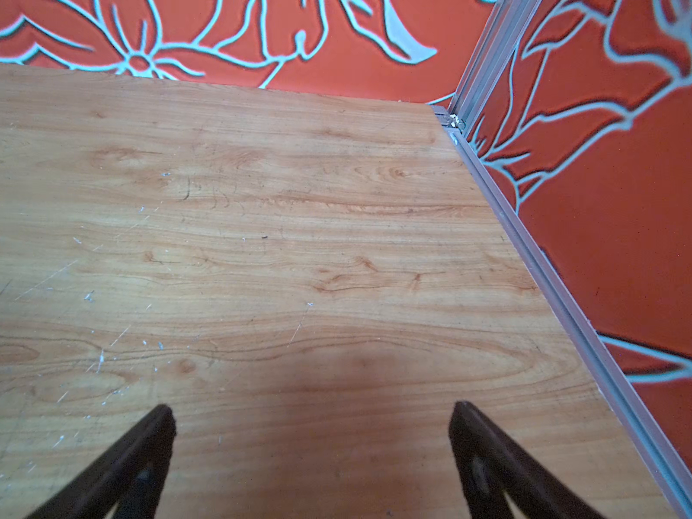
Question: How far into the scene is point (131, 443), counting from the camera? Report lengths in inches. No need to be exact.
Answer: 3in

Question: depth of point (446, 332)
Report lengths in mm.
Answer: 215mm

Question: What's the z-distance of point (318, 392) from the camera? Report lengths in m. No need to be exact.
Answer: 0.17m

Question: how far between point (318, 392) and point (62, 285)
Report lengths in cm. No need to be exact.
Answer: 17cm

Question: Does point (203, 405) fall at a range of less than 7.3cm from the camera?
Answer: no

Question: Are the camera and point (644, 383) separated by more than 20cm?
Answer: yes

